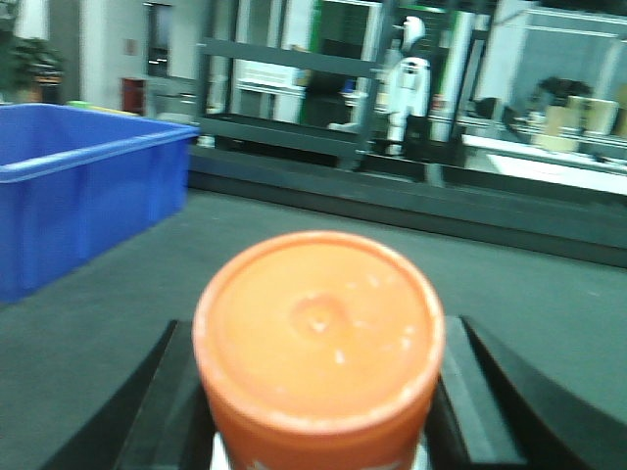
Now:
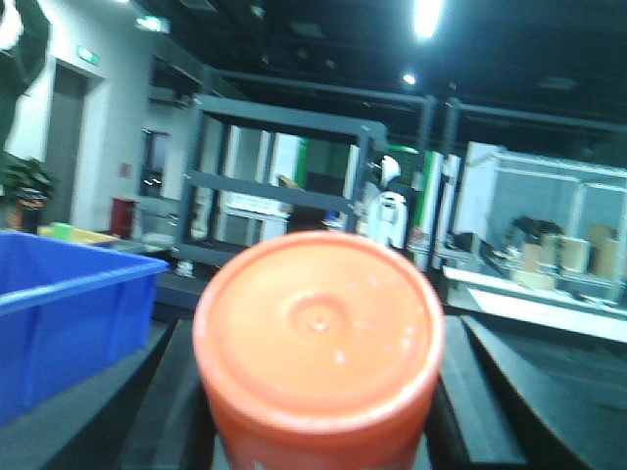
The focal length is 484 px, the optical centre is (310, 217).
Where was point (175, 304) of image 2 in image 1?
[206, 171]
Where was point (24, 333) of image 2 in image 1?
[72, 191]
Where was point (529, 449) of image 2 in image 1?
on the gripper
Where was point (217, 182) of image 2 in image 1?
[232, 50]
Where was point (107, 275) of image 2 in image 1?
[140, 139]
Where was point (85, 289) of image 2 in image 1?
[122, 151]
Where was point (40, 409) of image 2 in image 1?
[97, 262]
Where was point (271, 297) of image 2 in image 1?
moved
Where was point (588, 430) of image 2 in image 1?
on the gripper
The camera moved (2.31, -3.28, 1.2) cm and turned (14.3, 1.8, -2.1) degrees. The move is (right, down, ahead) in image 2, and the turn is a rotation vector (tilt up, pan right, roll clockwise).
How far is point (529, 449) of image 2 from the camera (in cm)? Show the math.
Match in image 1: it moves with the camera, so can't triangulate
Estimated depth ≈ 7.5 cm
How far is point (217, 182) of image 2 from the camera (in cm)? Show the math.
Match in image 1: (232, 50)
Lens distortion: small
Corrected for the turn = (232, 50) rotated by (-14.3, -1.8, 2.1) degrees = (224, 174)
Parallax in y = 174 − 182 = -8 px, too small to triangulate
Estimated depth ≈ 185.2 cm
